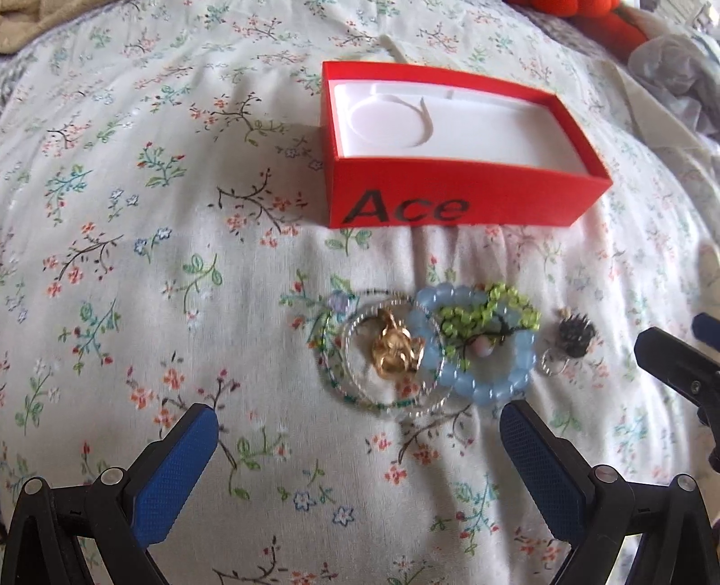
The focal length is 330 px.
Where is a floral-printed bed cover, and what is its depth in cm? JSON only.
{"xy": [171, 265], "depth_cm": 15.3}
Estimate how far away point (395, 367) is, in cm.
15.9
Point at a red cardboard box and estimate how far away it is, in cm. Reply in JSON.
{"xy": [423, 145], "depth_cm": 17.2}
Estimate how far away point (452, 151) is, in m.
0.172
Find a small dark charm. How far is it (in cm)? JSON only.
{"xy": [578, 332], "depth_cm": 16.5}
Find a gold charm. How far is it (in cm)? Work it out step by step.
Location: (396, 350)
Endpoints: (392, 378), (402, 322)
Apparent span = √((402 − 392)² + (378 − 322)²) = 57 px
Physical span ≈ 2.8 cm
Distance = focal length × physical span / apparent span = 330 × 2.8 / 57 = 16.2 cm
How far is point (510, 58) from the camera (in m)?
0.331
